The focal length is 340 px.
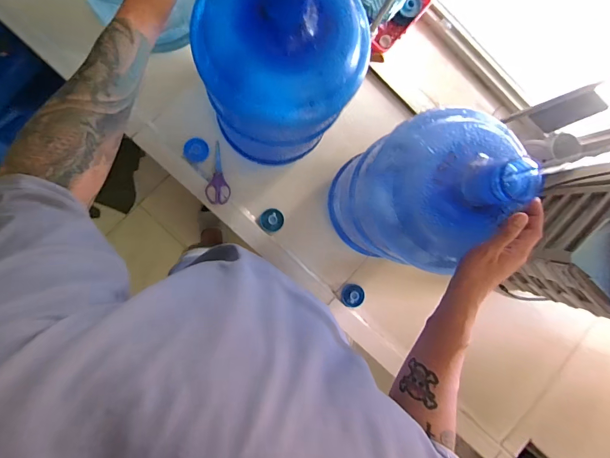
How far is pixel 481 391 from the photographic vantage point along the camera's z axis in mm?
935

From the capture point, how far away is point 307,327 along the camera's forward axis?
1.316 feet

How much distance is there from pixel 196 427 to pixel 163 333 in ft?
0.224

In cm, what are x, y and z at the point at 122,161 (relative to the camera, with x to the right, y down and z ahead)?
(-71.3, -26.5, 131.3)

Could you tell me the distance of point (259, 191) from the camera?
815mm

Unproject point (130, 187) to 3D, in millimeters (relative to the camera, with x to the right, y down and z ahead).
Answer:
(-698, -166, 1350)

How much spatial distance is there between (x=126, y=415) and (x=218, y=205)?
0.638m

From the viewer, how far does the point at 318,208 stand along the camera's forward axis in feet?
2.835

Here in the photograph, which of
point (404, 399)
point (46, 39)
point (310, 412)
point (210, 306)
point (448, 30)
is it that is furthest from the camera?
point (448, 30)

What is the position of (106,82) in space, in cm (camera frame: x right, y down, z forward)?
(-21.4, -15.8, 36.1)

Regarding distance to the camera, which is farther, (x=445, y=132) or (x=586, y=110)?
(x=586, y=110)

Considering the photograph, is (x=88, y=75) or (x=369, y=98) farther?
(x=369, y=98)

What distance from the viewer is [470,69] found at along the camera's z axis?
0.869 meters

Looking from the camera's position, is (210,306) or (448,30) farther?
(448,30)

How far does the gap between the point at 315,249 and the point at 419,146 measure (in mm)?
441

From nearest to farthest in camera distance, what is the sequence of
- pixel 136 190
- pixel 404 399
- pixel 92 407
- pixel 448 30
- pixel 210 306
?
pixel 92 407, pixel 210 306, pixel 404 399, pixel 448 30, pixel 136 190

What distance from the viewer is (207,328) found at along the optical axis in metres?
0.260

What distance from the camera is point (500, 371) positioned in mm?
923

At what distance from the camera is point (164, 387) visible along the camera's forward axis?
0.644 feet

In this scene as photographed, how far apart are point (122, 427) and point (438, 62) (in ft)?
3.191

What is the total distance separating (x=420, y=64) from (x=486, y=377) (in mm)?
840

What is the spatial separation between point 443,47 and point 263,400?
92.8 centimetres

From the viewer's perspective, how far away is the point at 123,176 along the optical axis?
1.327m
